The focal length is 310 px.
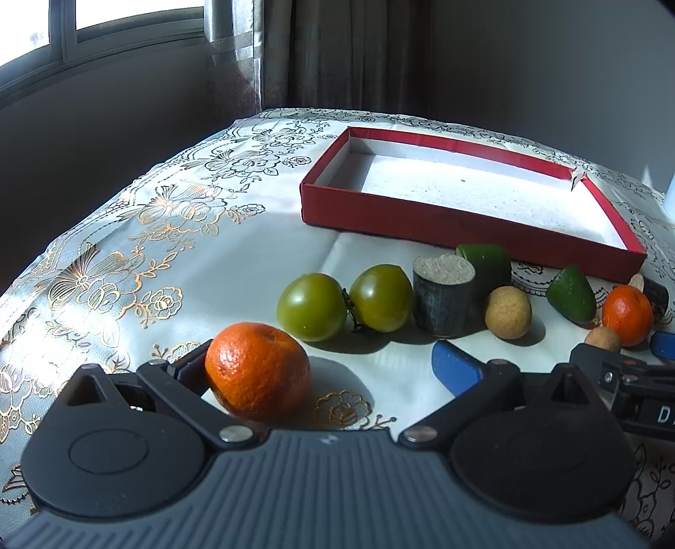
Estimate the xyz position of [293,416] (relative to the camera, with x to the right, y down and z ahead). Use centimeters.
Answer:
(-1.5, 6.4, 12.5)

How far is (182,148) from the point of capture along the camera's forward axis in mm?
690

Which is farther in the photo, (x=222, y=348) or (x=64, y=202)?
(x=64, y=202)

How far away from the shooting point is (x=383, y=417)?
0.405ft

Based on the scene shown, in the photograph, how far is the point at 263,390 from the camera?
0.105m

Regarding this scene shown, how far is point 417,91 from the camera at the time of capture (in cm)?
109.7

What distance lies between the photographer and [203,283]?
0.190 metres

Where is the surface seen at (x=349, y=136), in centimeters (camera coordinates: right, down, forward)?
(2.5, -15.9, 35.7)

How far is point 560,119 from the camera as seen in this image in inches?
32.88

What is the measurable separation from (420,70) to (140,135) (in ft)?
3.445

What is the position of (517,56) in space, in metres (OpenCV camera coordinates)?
(0.706, -0.794, 0.816)

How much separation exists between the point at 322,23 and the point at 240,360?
2.532ft

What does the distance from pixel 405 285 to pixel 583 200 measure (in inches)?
12.63

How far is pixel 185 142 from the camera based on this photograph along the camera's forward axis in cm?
68.9

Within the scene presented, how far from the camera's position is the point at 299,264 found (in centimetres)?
20.7

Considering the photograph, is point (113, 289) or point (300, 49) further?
point (300, 49)

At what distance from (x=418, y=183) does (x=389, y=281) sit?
0.188 m

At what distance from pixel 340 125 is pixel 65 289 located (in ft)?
1.456

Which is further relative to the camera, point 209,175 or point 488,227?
point 209,175

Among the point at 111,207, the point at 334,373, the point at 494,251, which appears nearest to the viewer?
the point at 334,373

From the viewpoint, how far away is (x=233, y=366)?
0.106 m

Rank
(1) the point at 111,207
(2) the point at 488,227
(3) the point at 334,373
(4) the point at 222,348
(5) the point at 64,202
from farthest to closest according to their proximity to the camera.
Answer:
(5) the point at 64,202
(1) the point at 111,207
(2) the point at 488,227
(3) the point at 334,373
(4) the point at 222,348

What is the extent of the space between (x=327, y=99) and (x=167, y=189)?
1.933 feet
